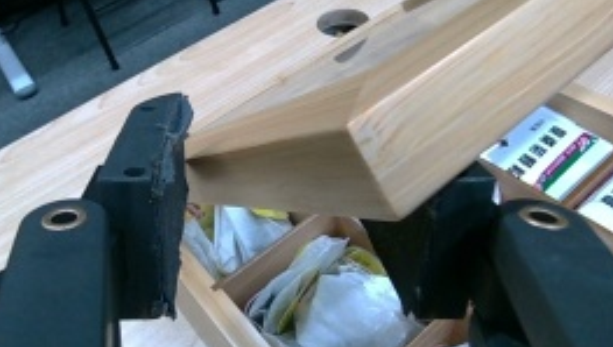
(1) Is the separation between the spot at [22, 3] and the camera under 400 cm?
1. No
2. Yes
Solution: 2.
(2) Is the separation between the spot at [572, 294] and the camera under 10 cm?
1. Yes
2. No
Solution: 1.
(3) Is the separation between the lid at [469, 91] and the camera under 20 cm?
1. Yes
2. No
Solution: 1.
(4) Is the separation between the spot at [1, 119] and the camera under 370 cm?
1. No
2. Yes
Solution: 2.
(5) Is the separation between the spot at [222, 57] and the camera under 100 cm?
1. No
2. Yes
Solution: 2.
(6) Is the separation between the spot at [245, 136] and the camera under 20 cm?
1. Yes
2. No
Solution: 1.
